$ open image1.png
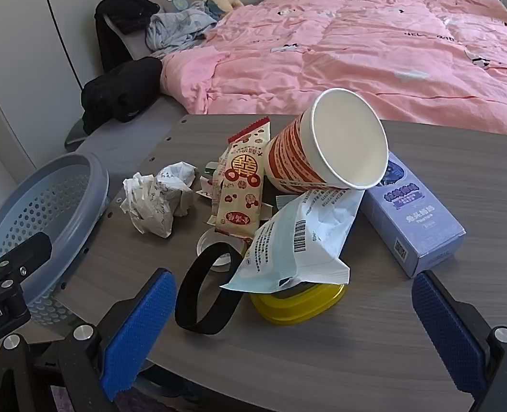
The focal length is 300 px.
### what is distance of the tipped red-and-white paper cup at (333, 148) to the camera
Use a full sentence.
Looking through the camera, the tipped red-and-white paper cup at (333, 148) is about 19.9 cm away.

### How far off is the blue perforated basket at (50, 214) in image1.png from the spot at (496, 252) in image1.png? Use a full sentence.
The spot at (496, 252) in image1.png and the blue perforated basket at (50, 214) in image1.png sit about 60.9 cm from each other.

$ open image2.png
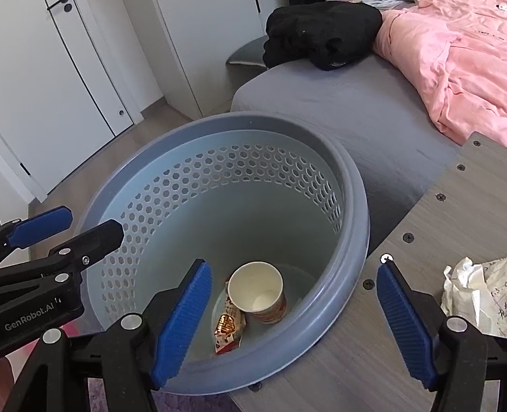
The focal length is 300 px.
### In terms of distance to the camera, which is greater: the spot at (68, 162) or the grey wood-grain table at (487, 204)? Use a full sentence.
Of the spot at (68, 162) and the grey wood-grain table at (487, 204), the one farther from the camera is the spot at (68, 162).

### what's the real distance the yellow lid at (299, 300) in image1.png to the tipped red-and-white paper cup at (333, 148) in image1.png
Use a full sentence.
The vector from the yellow lid at (299, 300) in image1.png to the tipped red-and-white paper cup at (333, 148) in image1.png has a length of 10.6 cm.

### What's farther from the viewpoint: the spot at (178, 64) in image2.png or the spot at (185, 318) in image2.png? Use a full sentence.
As for the spot at (178, 64) in image2.png and the spot at (185, 318) in image2.png, the farther away is the spot at (178, 64) in image2.png.

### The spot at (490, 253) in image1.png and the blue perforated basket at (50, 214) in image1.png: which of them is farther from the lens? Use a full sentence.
As for the spot at (490, 253) in image1.png and the blue perforated basket at (50, 214) in image1.png, the farther away is the blue perforated basket at (50, 214) in image1.png.

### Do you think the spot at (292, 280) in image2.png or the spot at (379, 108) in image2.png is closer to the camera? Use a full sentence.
Looking at the spot at (292, 280) in image2.png and the spot at (379, 108) in image2.png, the camera sits closer to the spot at (292, 280) in image2.png.

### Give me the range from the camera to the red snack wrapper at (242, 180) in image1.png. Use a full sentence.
The camera is separated from the red snack wrapper at (242, 180) in image1.png by 23.0 cm.

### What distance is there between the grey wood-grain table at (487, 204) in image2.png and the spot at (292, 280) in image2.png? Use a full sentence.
From the grey wood-grain table at (487, 204) in image2.png to the spot at (292, 280) in image2.png it is 29.8 cm.

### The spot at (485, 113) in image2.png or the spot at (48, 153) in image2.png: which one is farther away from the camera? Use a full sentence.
Measured from the camera, the farther of the spot at (485, 113) in image2.png and the spot at (48, 153) in image2.png is the spot at (48, 153) in image2.png.

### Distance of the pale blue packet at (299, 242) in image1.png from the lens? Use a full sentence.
The pale blue packet at (299, 242) in image1.png has a depth from the camera of 16.1 cm.

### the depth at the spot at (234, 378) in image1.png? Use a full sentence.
From where the picture was taken, the spot at (234, 378) in image1.png is about 16.9 cm away.

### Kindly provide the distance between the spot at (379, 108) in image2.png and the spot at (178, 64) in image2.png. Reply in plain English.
Straight-line distance, the spot at (379, 108) in image2.png to the spot at (178, 64) in image2.png: 108.8 cm.

